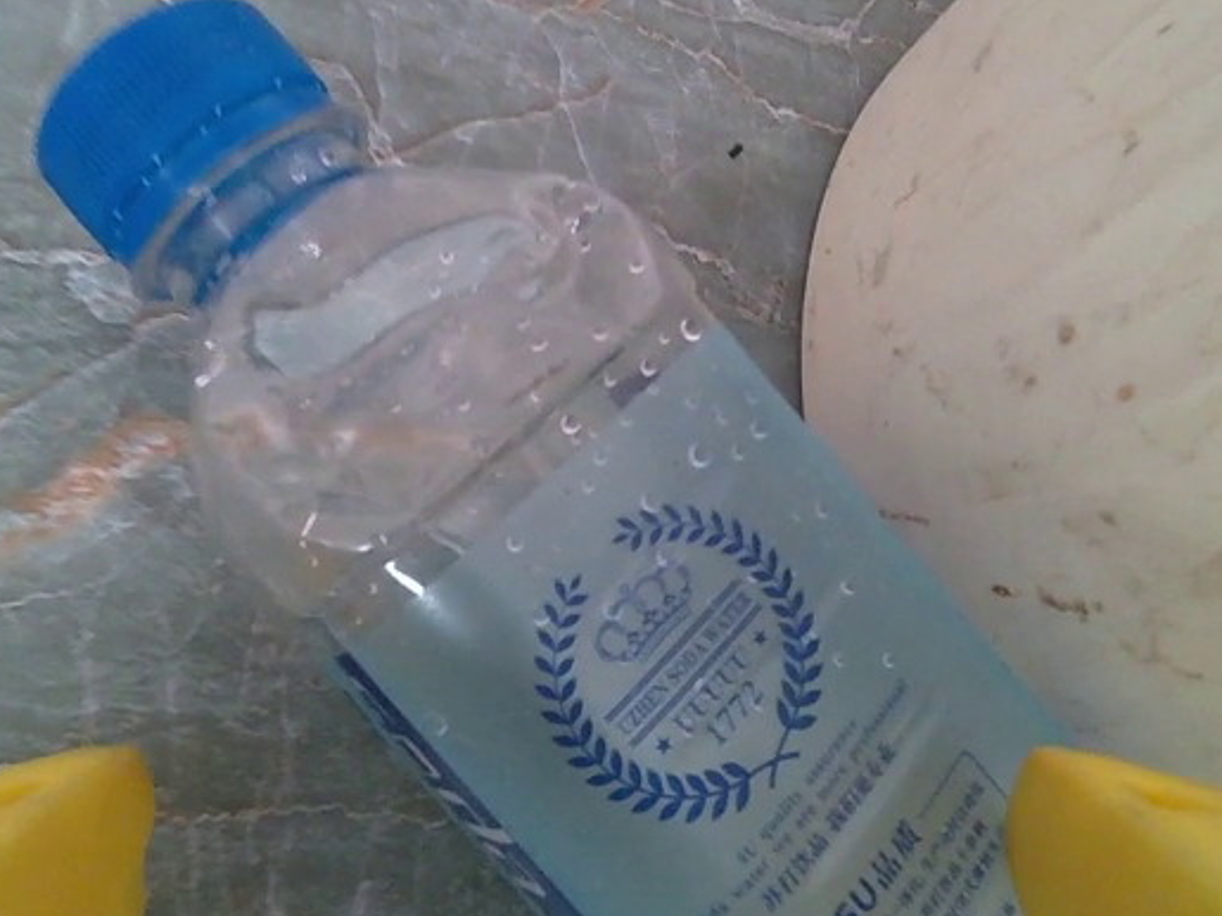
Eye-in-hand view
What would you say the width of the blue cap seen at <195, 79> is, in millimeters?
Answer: about 17 mm
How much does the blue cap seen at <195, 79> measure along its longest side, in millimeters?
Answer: about 30 mm
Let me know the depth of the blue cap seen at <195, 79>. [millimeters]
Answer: about 97 mm
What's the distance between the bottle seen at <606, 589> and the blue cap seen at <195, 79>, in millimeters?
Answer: about 68 mm
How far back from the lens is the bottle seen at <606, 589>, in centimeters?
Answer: about 8.5 cm
